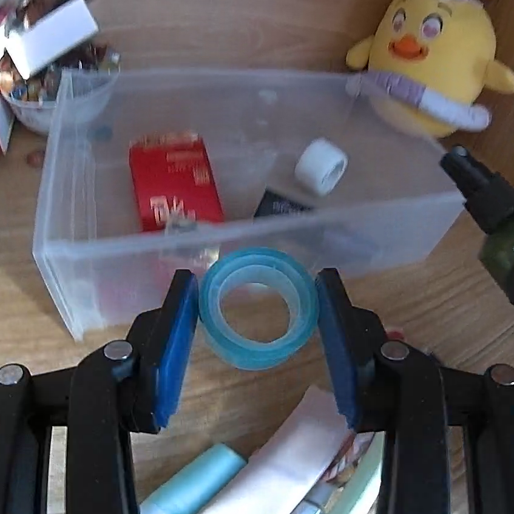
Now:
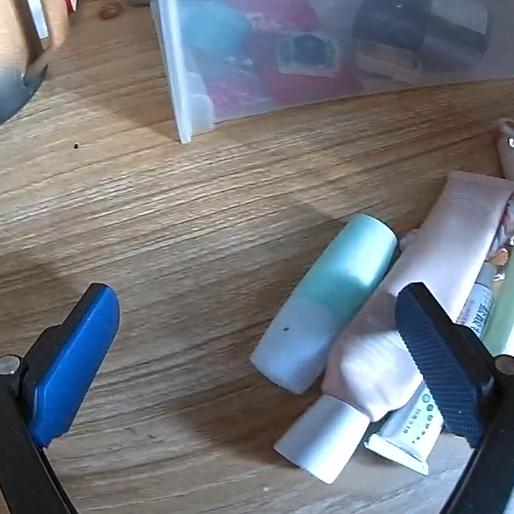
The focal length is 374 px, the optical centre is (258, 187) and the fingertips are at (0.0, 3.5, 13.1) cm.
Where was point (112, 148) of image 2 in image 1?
[17, 331]
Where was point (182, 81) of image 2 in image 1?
[66, 304]
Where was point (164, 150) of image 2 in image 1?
[60, 344]
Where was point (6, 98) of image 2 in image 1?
out of view
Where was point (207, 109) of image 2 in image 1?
[95, 318]
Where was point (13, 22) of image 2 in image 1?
out of view
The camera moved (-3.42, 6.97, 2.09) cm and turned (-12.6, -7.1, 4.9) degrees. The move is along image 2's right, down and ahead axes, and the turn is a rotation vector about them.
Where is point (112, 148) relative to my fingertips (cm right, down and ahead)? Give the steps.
Match in image 1: (17, 331)
Lens distortion: too large to triangulate
Depth ≈ 17.4 cm
Right of the camera ≈ -7.2 cm
Down from the camera ≈ -1.9 cm
From the fingertips = (right, down, depth) − fingertips = (-7.2, -1.9, 17.4) − (0.0, 3.5, 13.1) = (-7.2, -5.4, 4.3) cm
Between the fingers? no
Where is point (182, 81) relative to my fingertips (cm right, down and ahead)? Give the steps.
Match in image 1: (66, 304)
Lens distortion: too large to triangulate
Depth ≈ 14.9 cm
Right of the camera ≈ -3.1 cm
Down from the camera ≈ -4.4 cm
From the fingertips = (right, down, depth) − fingertips = (-3.1, -4.4, 14.9) − (0.0, 3.5, 13.1) = (-3.1, -7.9, 1.8) cm
Between the fingers? no
